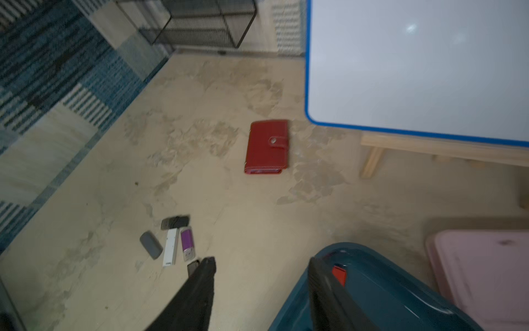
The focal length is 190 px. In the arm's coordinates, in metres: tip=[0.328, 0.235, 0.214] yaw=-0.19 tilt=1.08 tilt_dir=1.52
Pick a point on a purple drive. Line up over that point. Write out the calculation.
Purple drive: at (188, 247)
Spot straight below the gripper: (292, 286)
Gap right in the picture ≈ -0.177 m
Gap up in the picture ≈ 0.054 m
Picture right, in the arm's axes = (cos(yaw), sin(yaw)) = (cos(-0.19), sin(-0.19)) = (0.982, -0.189)
Picture up, in the arm's axes = (-sin(yaw), cos(yaw)) = (0.189, 0.982)
Move = gap right * picture right + gap up * picture up = -0.177 * (0.982, -0.189) + 0.054 * (0.189, 0.982) = (-0.164, 0.086) m
Goal = tip + move = (0.328, 0.235) + (-0.164, 0.086) = (0.164, 0.321) m
Length of the move = sqrt((-0.164)^2 + 0.086^2) = 0.185 m
Lined up before moving (within 0.02 m)? 0.185 >= 0.02, so no
